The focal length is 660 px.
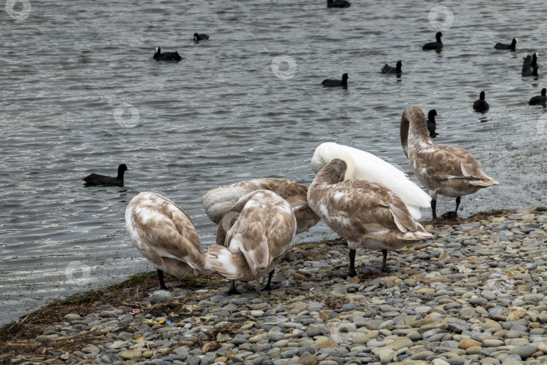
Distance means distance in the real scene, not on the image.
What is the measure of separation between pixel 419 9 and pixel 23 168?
914 inches

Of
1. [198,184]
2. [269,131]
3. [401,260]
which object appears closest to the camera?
[401,260]

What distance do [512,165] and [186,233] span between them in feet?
26.4

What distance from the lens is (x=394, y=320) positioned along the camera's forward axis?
5891 millimetres

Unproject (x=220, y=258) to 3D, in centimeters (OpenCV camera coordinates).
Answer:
(-56, 80, 695)

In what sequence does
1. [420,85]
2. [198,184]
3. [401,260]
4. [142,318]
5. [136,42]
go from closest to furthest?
[142,318]
[401,260]
[198,184]
[420,85]
[136,42]

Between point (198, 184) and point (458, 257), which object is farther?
point (198, 184)

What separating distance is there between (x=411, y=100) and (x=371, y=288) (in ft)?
44.0

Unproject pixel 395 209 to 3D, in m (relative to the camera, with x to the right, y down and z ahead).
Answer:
(1.35, 0.30, 7.33)

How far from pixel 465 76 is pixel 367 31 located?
20.8 feet

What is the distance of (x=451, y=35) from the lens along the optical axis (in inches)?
1112

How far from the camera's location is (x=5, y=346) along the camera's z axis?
252 inches

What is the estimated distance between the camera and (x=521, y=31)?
90.5 feet

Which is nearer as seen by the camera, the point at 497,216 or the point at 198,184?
the point at 497,216

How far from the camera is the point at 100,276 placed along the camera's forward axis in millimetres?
8742

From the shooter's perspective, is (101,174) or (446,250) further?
(101,174)

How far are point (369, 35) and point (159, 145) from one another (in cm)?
1405

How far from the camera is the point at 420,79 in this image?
22.2 metres

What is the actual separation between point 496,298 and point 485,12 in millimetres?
27934

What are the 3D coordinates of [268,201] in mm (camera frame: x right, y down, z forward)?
(-59, 216, 7723)

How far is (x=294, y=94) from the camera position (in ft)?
65.5

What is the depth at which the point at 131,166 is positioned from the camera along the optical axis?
14.4m

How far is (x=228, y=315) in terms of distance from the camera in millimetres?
6668
